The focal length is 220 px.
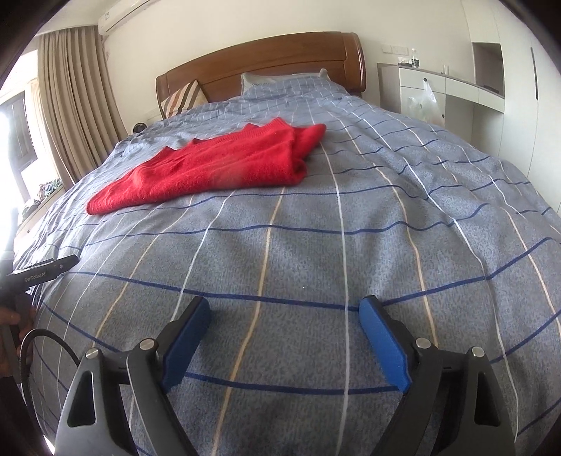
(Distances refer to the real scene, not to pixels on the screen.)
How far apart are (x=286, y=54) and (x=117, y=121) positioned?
193.6cm

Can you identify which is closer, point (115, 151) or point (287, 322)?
point (287, 322)

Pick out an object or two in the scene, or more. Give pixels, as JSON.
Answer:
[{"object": "black cable", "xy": [46, 332]}]

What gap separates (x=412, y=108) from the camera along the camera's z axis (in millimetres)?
1018

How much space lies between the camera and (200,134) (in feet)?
1.792

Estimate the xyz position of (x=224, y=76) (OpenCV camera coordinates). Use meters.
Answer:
(-0.466, -1.298, 1.303)

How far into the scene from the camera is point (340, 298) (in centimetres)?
10.1

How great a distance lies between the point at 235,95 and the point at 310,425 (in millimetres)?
1814

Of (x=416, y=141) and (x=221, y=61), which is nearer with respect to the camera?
(x=416, y=141)

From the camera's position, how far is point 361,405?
64 millimetres

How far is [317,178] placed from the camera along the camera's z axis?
200 mm

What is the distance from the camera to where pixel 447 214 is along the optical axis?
13.4 cm

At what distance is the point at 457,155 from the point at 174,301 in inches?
12.02

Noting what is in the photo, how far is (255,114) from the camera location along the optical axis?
65.8 cm

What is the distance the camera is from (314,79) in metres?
1.128

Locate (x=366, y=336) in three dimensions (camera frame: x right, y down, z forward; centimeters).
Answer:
(3.8, 4.4, 8.6)

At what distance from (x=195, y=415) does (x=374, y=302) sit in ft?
0.309

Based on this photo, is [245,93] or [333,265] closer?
[333,265]
